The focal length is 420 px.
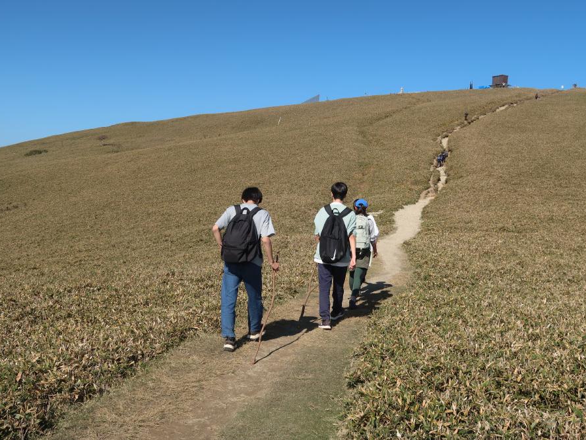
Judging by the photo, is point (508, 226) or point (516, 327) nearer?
point (516, 327)

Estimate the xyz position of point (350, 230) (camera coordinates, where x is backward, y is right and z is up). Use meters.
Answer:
(-9.15, 1.27, -0.24)

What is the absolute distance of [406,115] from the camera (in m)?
66.7

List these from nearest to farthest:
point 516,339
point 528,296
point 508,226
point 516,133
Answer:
point 516,339 < point 528,296 < point 508,226 < point 516,133

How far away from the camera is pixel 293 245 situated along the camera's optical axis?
20.9 m

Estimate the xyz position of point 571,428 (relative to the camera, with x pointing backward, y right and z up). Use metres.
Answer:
(-4.48, 3.03, -2.27)

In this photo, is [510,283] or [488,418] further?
[510,283]

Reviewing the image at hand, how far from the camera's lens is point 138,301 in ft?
36.9

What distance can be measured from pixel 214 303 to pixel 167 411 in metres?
4.83

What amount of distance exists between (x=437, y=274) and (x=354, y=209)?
176 inches

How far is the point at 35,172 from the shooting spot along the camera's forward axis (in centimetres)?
5183

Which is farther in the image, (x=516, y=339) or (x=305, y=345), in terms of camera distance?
(x=305, y=345)

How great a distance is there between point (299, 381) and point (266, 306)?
179 inches

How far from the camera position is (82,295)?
481 inches

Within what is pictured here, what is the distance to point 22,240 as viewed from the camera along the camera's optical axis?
2885 cm

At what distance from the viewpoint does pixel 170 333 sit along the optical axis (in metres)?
8.73

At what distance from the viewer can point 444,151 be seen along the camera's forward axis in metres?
46.8

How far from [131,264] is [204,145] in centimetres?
4016

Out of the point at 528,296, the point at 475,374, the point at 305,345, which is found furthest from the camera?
the point at 528,296

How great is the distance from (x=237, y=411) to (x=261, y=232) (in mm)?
3226

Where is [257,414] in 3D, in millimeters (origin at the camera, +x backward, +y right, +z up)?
(-5955, -510, -2761)

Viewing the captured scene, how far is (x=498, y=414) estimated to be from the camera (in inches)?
194

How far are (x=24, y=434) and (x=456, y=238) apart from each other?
18.6m
